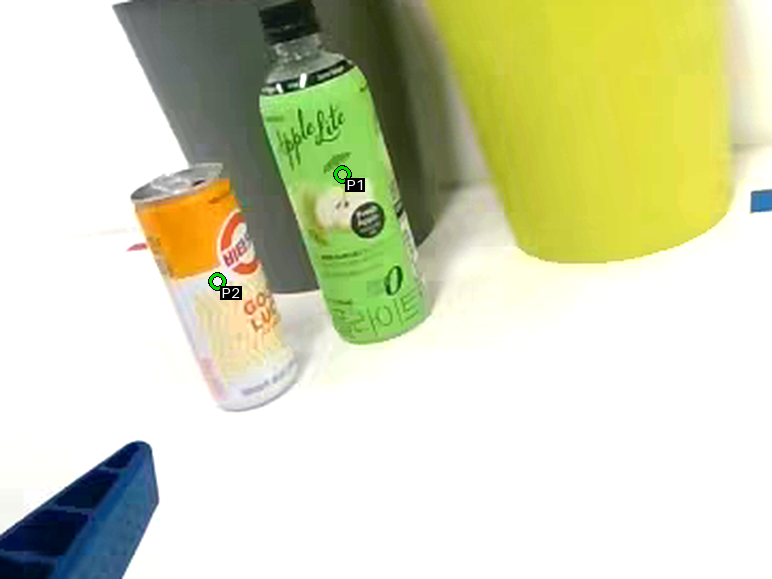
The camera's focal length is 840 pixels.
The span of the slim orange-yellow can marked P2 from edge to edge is 50 mm.
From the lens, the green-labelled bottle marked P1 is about 474 mm away.
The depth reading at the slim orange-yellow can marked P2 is 448 mm.
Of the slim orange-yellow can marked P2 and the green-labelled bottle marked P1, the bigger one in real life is the green-labelled bottle.
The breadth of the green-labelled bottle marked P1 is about 61 mm.
